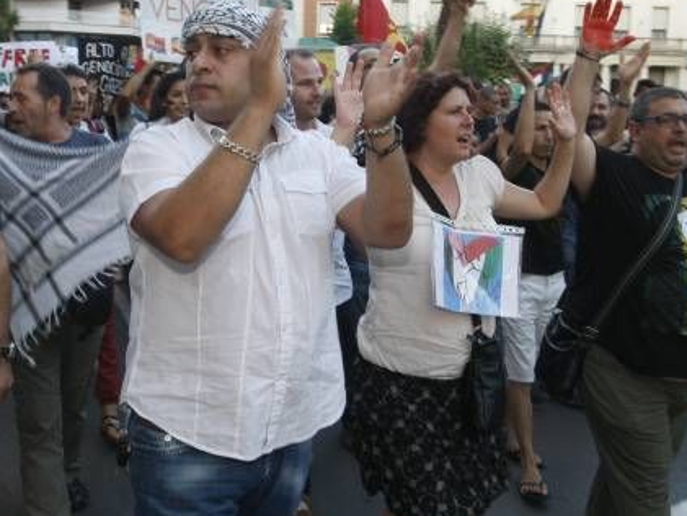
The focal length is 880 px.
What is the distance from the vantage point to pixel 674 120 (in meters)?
3.13

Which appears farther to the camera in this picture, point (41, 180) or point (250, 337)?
point (41, 180)

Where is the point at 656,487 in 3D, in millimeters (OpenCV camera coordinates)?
(1081, 795, 3206)

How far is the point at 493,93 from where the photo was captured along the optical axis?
8462 mm

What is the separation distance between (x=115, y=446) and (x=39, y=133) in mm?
1921

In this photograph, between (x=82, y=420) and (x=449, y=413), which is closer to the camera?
(x=449, y=413)

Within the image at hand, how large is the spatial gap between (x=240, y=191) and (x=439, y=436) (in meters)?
1.42

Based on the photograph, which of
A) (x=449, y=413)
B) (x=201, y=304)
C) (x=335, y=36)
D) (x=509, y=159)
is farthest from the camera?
(x=335, y=36)

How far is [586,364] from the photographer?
3365 mm

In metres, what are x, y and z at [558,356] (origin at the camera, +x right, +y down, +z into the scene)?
(0.79, 0.37, 3.38)

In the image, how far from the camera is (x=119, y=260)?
9.90 ft

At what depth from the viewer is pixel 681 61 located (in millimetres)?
63974

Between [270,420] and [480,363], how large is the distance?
1059 mm

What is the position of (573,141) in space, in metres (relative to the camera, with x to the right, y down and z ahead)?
(0.78, -0.40, 3.10)

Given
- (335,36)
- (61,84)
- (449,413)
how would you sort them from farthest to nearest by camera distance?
(335,36), (61,84), (449,413)

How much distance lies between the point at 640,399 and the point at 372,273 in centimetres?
106

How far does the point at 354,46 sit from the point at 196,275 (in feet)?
10.7

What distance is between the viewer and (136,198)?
184 cm

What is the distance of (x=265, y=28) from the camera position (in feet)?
5.85

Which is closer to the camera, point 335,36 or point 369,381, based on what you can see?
point 369,381

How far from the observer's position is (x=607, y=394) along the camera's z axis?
10.7 feet

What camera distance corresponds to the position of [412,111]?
118 inches

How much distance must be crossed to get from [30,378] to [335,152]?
1.81 metres
